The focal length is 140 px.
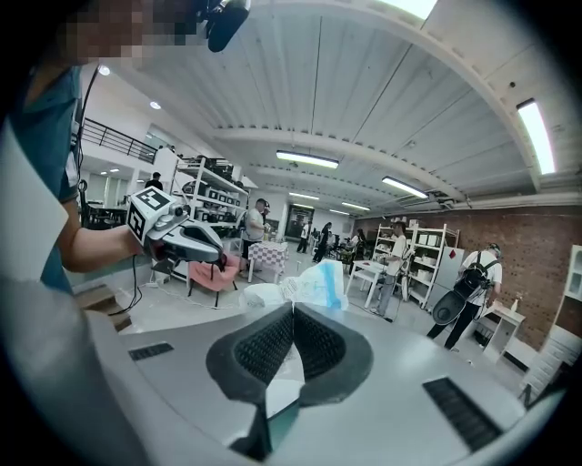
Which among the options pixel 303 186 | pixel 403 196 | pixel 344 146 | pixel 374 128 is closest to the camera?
pixel 374 128

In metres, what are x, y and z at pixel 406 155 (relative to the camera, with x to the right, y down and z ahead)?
(2.692, -1.899, 2.469)

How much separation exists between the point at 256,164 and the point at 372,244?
6.90m

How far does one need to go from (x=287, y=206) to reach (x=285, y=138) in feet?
14.44

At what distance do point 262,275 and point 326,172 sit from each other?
4384 mm

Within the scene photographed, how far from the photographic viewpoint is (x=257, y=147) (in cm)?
394.2

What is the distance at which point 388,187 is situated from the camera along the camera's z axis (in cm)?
465.9

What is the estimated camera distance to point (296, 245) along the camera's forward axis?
23.914 feet

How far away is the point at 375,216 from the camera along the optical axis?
6.75m

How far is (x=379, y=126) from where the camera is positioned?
76.80 inches

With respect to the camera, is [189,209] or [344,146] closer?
[189,209]

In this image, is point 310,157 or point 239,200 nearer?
point 310,157

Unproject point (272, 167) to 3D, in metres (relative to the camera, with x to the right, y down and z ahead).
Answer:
(-0.926, -2.899, 5.608)

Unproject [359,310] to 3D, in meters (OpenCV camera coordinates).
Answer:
(1.556, 1.802, 2.817)

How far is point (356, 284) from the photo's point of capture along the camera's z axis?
14.914 feet

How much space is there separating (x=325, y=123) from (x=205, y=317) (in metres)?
4.22

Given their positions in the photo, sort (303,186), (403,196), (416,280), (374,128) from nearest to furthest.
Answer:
(374,128) < (416,280) < (403,196) < (303,186)

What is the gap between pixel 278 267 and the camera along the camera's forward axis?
128.08 inches

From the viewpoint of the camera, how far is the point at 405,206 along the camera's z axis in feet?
16.38

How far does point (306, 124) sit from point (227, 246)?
13.725ft

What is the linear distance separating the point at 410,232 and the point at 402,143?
4.14 metres

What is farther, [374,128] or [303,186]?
[303,186]

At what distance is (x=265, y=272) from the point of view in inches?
168.82
